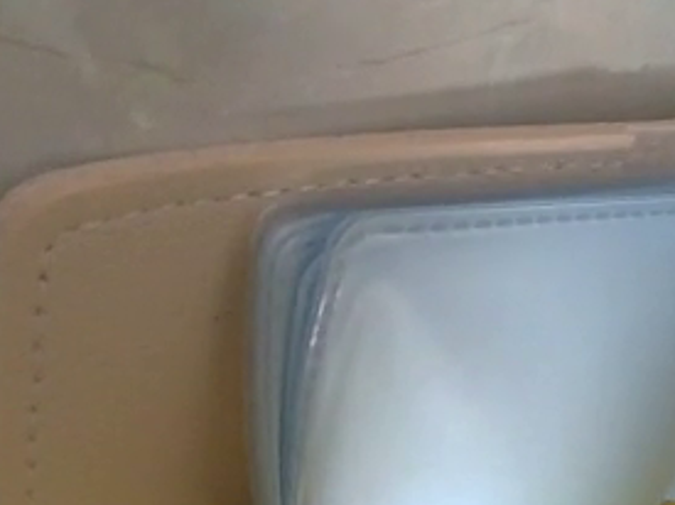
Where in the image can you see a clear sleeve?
(533, 371)

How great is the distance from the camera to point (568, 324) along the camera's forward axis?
3.98 inches

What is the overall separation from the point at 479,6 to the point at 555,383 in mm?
45

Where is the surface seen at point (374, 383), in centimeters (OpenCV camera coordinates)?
(0.3, 1.2, 9.0)

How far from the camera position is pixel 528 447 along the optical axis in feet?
0.354

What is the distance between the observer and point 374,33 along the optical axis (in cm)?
7.3

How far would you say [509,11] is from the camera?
0.080 metres

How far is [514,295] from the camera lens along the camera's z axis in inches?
3.73

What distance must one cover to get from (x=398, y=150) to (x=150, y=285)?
0.076ft

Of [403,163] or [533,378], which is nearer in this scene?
[403,163]

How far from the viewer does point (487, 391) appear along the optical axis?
0.100 meters

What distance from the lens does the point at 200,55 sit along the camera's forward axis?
0.215ft

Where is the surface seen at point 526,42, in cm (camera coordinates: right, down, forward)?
(1.6, -1.8, 8.3)

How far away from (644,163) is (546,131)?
0.016m

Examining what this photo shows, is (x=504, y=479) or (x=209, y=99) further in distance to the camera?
(x=504, y=479)

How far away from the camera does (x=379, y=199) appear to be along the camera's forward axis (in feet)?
0.270

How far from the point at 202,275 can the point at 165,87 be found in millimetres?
16
